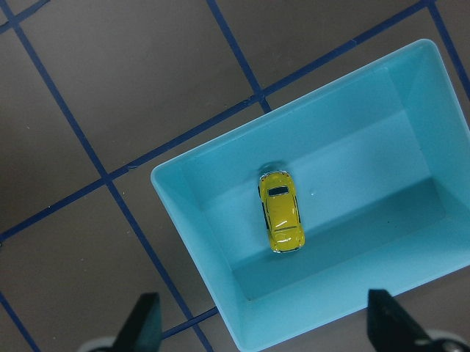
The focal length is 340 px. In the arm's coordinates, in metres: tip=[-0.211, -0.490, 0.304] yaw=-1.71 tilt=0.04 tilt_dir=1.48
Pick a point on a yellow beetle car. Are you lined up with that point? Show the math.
Yellow beetle car: at (276, 190)
Spot straight below the gripper: (254, 197)
Gap right in the image ≈ 0.027 m
Gap up in the image ≈ 0.014 m
Image right, in the arm's axes = (cos(yaw), sin(yaw)) = (cos(-1.71), sin(-1.71)) = (-0.139, -0.990)
Image up, in the arm's axes = (-sin(yaw), cos(yaw)) = (0.990, -0.139)
Move = gap right × image right + gap up × image up = 0.027 × (-0.139, -0.990) + 0.014 × (0.990, -0.139) = (0.010, -0.029) m
Target = tip + move = (-0.211, -0.490) + (0.010, -0.029) = (-0.201, -0.519) m
Length of the move = √(0.010² + (-0.029)²) = 0.031 m
Lined up (within 0.02 m)? 0.031 ≥ 0.02, so no
